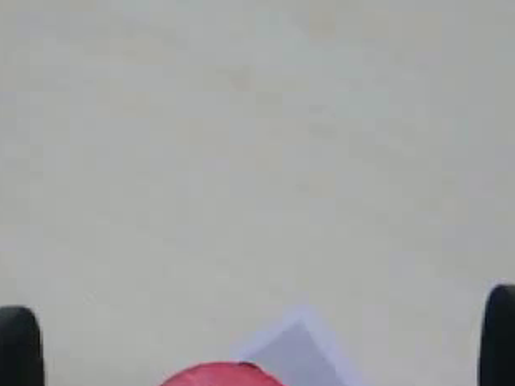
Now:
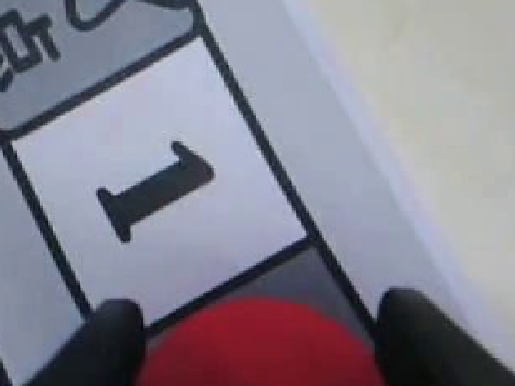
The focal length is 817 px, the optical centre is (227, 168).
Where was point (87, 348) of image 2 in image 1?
on the gripper
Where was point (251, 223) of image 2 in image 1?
out of view
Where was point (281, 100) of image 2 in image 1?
out of view
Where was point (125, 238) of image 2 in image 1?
out of view
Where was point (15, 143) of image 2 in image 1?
out of view
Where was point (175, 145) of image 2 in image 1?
out of view
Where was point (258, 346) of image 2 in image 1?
out of view
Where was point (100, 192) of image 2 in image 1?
out of view
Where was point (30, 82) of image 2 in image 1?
out of view
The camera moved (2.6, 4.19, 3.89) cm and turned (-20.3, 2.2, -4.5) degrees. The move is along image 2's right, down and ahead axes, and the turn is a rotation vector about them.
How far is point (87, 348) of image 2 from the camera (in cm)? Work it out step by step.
Match in image 1: it moves with the camera, so can't triangulate
Depth by eye: about 9.9 cm
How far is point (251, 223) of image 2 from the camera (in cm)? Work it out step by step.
Match in image 1: out of view, so can't triangulate
Depth by eye: about 15.6 cm
